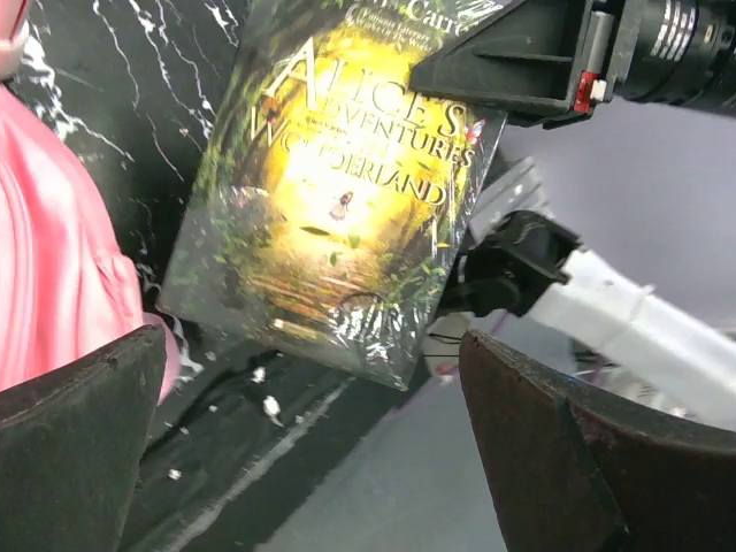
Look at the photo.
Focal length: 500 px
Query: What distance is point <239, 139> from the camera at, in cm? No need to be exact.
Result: Looking through the camera, point <239, 139> is about 26 cm away.
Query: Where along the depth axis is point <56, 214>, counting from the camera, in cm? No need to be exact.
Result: The camera sees point <56, 214> at a depth of 23 cm.
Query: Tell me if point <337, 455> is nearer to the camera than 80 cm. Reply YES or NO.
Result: YES
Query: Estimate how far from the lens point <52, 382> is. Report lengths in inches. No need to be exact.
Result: The z-distance from the camera to point <52, 382> is 4 in.
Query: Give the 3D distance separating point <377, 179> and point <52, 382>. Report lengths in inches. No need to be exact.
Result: Point <52, 382> lies at a distance from point <377, 179> of about 8 in.
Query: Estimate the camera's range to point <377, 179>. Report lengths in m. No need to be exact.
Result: The depth of point <377, 179> is 0.28 m.
